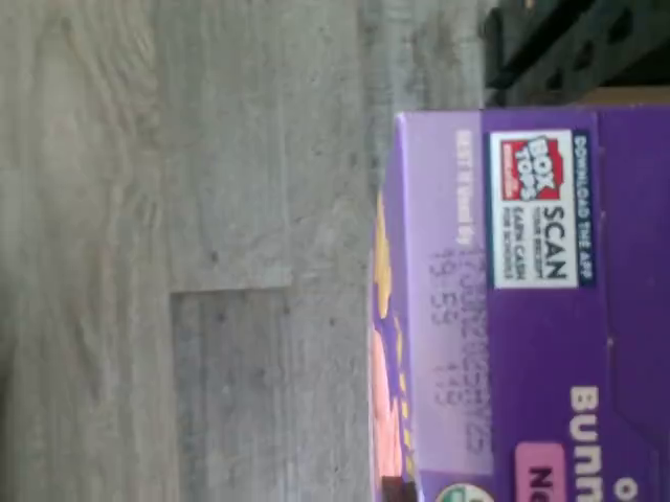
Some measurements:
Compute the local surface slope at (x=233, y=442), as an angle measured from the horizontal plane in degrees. 0°
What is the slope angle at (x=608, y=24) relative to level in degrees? 90°
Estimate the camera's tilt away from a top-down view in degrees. 2°
